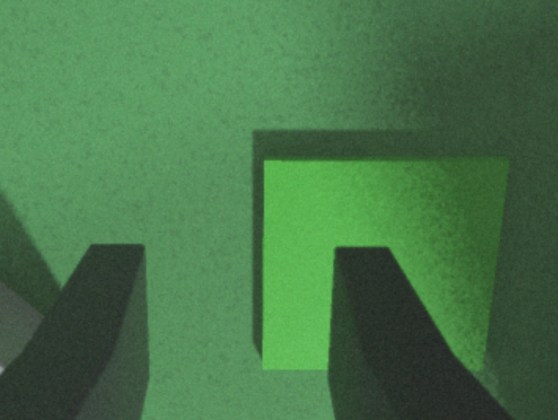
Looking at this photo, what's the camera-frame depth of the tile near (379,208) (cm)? 18.4
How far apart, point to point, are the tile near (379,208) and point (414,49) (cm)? 3.6
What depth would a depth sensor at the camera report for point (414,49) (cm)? 17.4
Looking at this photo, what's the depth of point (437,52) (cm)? 17.5
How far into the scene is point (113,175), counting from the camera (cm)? 18.3
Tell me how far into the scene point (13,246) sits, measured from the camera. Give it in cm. 18.9
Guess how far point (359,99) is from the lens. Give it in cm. 17.8
